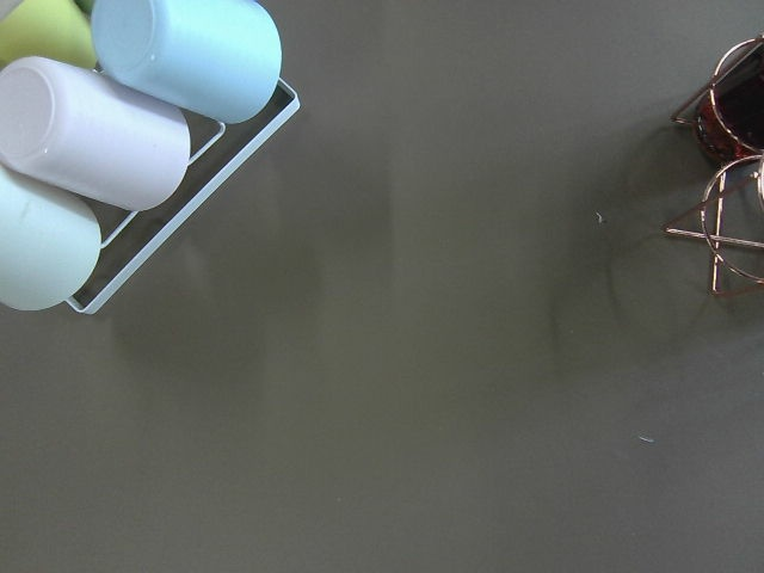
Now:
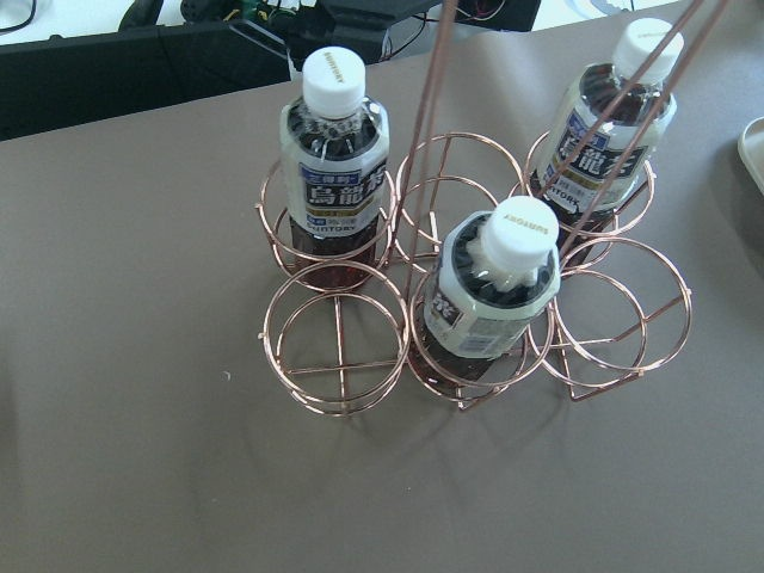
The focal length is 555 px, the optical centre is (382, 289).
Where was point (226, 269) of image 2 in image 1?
[610, 109]
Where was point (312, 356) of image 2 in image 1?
[688, 219]
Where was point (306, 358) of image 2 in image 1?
[681, 220]
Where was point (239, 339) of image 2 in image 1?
[615, 185]
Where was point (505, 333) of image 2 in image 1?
out of view
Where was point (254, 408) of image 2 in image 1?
[621, 257]
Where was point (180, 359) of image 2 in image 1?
[554, 190]
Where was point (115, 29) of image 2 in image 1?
out of view
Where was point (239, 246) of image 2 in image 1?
[627, 88]
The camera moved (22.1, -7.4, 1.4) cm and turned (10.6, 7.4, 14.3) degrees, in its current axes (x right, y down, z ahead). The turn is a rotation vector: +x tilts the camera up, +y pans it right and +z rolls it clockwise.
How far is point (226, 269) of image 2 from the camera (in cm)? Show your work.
Same point in image 1: (610, 109)
Lens distortion: small
Without the rotation = (610, 109) rotated by (-10.6, -7.4, -14.3) degrees = (488, 184)
Disparity in x = 488 - 226 = 262 px
Pixels from centre = 488 - 382 = 106 px
Depth = (focal length · move right - pixels from centre · move ahead) / disparity = (555 · 22.1 - 106 · 1.4) / 262 = (12265.5 - 148.4) / 262 = 12117.1 / 262 = 46.2 cm
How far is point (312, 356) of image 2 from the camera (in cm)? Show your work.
Same point in image 1: (688, 219)
Lens distortion: small
Without the rotation = (688, 219) rotated by (-10.6, -7.4, -14.3) degrees = (585, 263)
Disparity in x = 585 - 312 = 273 px
Pixels from centre = 585 - 382 = 203 px
Depth = (focal length · move right - pixels from centre · move ahead) / disparity = (555 · 22.1 - 203 · 1.4) / 273 = (12265.5 - 284.2) / 273 = 11981.3 / 273 = 43.9 cm
